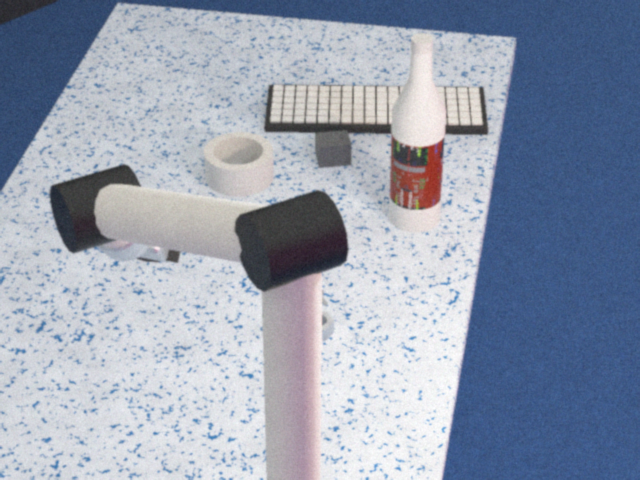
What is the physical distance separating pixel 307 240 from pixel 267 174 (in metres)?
1.036

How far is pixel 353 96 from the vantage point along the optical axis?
99.19 inches

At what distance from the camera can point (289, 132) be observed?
2457 mm

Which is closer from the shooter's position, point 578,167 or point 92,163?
point 92,163

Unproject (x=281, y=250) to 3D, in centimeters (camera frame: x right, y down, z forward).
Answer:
(-3.2, 0.9, 128.2)

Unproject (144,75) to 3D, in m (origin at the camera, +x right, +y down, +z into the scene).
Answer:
(-0.298, -0.280, 2.603)

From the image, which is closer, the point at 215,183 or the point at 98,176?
the point at 98,176

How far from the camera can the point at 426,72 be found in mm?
2107

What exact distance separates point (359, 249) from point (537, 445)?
3.434 ft

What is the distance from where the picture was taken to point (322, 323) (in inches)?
81.30

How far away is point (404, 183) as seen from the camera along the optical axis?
2.194 metres

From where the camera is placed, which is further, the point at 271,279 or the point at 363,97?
the point at 363,97

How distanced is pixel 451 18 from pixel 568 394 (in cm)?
164.7

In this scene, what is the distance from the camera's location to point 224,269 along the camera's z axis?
2170mm

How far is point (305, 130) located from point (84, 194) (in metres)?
1.021

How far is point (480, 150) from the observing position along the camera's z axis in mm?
2414

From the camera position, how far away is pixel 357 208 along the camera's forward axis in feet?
7.510
